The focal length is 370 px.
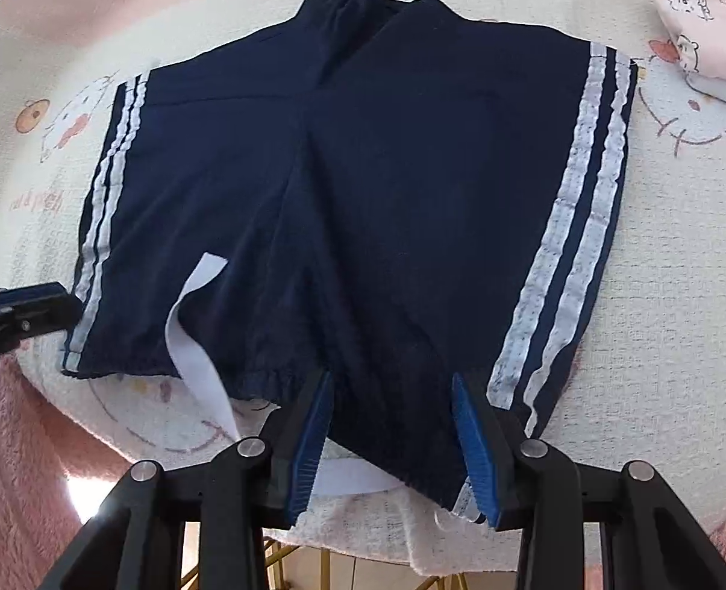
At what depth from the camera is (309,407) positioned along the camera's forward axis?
0.098 meters

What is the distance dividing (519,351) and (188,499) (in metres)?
0.136

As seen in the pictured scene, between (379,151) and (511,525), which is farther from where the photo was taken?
(379,151)

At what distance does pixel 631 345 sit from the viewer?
0.133 m

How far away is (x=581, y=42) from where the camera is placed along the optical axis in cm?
18.5

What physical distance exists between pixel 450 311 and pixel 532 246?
51 mm

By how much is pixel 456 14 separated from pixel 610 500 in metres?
0.306

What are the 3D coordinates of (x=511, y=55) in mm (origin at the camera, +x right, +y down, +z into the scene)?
(94, -157, 192)

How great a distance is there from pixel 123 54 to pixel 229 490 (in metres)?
0.553

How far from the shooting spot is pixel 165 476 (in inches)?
2.99

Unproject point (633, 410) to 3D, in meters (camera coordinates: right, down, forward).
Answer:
(0.117, 0.052, 0.125)

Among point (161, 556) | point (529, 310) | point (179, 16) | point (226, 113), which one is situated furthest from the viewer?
point (179, 16)

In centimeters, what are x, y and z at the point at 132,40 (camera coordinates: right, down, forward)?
(-33.8, -35.6, 35.8)

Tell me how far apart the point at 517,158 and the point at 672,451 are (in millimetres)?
166

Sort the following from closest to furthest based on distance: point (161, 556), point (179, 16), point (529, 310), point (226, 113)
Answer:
point (161, 556), point (529, 310), point (226, 113), point (179, 16)

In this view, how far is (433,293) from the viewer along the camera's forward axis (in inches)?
6.26

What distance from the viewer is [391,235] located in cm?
17.1

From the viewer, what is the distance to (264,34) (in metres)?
0.249

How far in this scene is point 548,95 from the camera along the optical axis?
0.179 meters

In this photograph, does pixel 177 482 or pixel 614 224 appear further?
pixel 614 224

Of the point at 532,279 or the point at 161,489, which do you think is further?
the point at 532,279

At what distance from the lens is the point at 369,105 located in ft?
0.651
